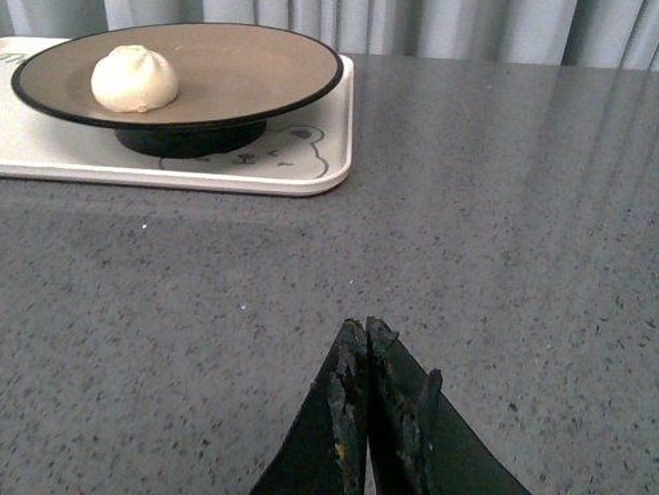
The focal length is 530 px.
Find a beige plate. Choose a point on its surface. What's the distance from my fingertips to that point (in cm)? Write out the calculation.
Where the fingertips would meet: pixel (350, 332), depth ~ 10.0 cm
Beige plate: pixel (244, 74), depth ~ 43.4 cm
Ahead = object depth - fingertip depth = 43.4 - 10.0 = 33.4 cm
Right of the fingertips ~ -6.0 cm
Down from the fingertips ~ -13.7 cm
Straight-line distance = sqrt(ahead**2 + right**2 + down**2) = sqrt(33.4**2 + (-6.0)**2 + (-13.7)**2) = 36.6 cm
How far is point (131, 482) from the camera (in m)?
0.172
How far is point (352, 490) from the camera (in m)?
0.060
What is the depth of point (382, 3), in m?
0.569
